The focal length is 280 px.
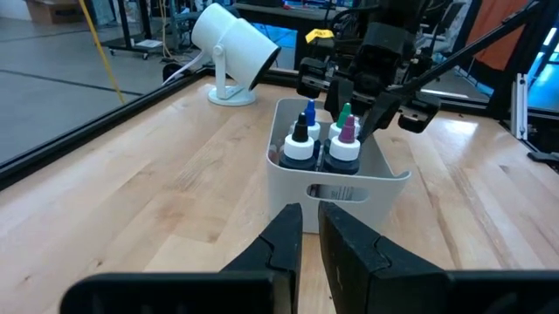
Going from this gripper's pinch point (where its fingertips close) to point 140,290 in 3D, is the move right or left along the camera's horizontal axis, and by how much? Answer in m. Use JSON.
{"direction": "left", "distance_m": 0.028}

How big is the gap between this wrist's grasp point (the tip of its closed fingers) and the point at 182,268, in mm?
197

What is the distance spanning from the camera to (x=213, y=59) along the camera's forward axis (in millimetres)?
558

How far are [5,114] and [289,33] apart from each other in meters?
2.366

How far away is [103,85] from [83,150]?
292.6cm

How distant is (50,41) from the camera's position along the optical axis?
4.062 m

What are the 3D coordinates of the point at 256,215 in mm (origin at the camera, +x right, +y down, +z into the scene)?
(-29, 64, 325)

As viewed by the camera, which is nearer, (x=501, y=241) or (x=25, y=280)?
(x=25, y=280)

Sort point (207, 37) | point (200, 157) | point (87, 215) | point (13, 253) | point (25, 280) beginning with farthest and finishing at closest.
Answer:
point (207, 37)
point (200, 157)
point (87, 215)
point (13, 253)
point (25, 280)

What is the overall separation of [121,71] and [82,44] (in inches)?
62.21

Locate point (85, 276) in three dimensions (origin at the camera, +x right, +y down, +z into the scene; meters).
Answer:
(-0.171, 0.101, 0.243)

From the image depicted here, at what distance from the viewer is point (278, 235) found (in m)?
0.074

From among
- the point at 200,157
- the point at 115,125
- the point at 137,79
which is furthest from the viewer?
the point at 137,79

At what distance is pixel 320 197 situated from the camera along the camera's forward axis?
10.66 inches

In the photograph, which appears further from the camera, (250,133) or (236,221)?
(250,133)

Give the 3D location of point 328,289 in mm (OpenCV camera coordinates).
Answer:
(42, 117, 254)

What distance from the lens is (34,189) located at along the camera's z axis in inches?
12.91

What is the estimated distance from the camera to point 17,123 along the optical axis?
6.725 feet

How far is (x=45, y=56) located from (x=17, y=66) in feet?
1.652

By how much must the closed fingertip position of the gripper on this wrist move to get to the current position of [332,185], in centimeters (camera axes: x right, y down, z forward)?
(3.6, 0.4, 14.9)

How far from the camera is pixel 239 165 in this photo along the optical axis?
0.410m

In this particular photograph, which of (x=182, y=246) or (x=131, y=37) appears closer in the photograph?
(x=182, y=246)

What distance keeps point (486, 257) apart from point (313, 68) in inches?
11.66

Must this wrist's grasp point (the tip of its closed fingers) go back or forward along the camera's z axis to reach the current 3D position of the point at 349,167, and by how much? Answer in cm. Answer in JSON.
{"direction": "forward", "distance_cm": 16.1}

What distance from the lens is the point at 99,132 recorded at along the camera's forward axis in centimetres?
45.0

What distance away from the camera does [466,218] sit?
0.353 m

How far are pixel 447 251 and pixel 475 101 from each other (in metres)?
0.591
